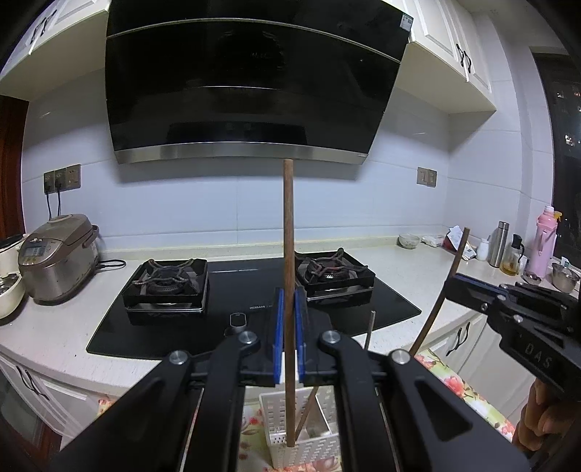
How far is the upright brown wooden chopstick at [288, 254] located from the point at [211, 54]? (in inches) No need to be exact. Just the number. 24
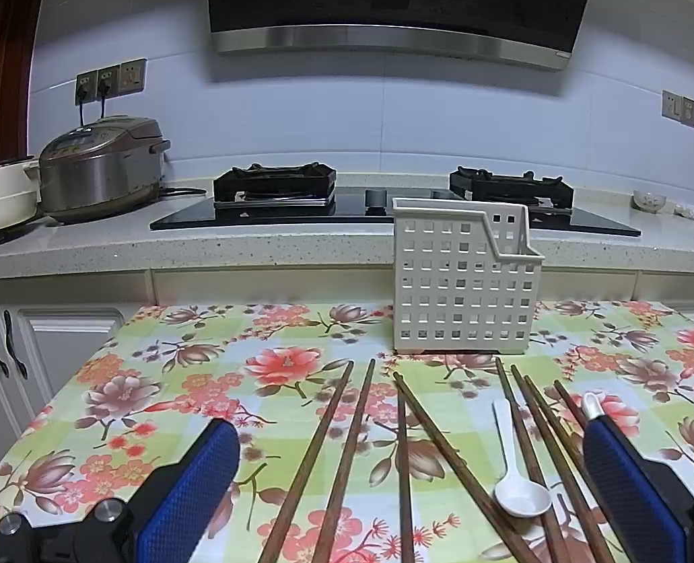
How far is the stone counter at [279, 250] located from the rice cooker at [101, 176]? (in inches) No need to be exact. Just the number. 20
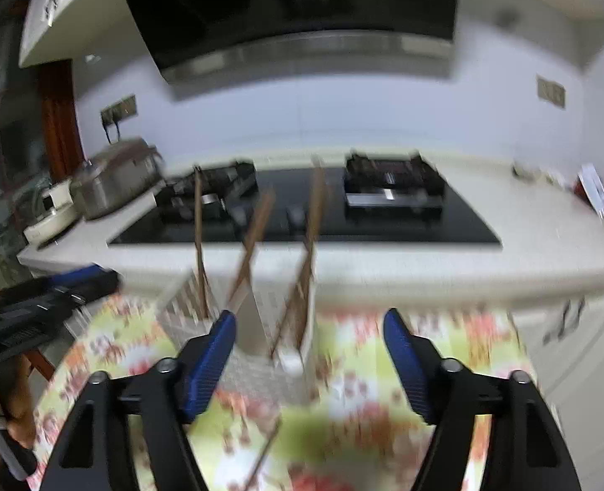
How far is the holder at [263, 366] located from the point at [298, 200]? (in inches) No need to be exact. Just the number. 15
